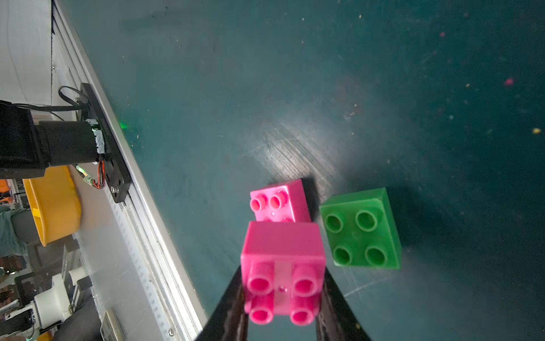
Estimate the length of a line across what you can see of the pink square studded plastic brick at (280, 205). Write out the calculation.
Actual size: about 3.5 cm
Opposite edges: (253, 211), (305, 200)
Size in pixels = sqrt((305 - 253)^2 + (211 - 200)^2) = 53 px
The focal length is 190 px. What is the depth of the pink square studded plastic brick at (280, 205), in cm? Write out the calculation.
Distance = focal length * actual size / size in pixels = 190 * 3.5 / 53 = 12.5 cm
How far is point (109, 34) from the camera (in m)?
0.264
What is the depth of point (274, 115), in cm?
13.8
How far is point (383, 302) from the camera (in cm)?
11.3
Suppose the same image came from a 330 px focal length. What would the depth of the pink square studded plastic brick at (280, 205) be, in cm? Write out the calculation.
Distance = focal length * actual size / size in pixels = 330 * 3.5 / 53 = 21.8 cm
